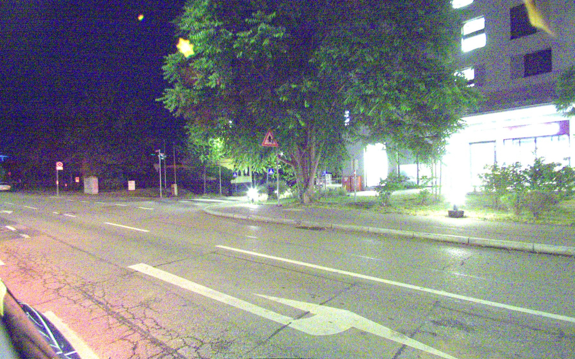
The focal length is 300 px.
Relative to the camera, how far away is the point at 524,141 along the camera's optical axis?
16989mm

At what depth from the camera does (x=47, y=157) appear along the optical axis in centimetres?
3570

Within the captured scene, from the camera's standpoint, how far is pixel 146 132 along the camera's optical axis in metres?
33.7

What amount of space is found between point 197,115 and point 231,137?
2.92m

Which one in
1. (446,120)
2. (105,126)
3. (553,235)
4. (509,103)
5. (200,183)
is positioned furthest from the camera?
(200,183)

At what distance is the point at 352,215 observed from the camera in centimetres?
959

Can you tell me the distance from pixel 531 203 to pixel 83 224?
44.1ft

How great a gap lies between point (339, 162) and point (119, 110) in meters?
29.8

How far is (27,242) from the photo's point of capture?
7258mm

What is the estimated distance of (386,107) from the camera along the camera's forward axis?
838 centimetres

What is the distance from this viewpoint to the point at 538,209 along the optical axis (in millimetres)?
7779

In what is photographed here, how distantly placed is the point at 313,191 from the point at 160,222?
641 cm

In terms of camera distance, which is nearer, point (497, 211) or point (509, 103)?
point (497, 211)

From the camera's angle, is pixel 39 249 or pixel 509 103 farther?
pixel 509 103

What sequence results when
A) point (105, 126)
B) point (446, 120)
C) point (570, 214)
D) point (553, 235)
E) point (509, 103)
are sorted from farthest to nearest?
point (105, 126) → point (509, 103) → point (446, 120) → point (570, 214) → point (553, 235)

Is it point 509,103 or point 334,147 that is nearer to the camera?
point 334,147

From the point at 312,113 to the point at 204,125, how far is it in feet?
14.9

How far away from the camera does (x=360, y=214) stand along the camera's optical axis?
955 cm

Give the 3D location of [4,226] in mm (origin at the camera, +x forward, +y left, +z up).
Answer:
(9769, 9091, -1535)

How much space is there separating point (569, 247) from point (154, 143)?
33315 mm

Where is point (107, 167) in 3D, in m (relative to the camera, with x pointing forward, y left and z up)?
(29.44, 17.27, 1.06)

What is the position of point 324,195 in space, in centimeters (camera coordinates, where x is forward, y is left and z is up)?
(2020, -282, -111)

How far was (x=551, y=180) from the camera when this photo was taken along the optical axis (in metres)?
9.47
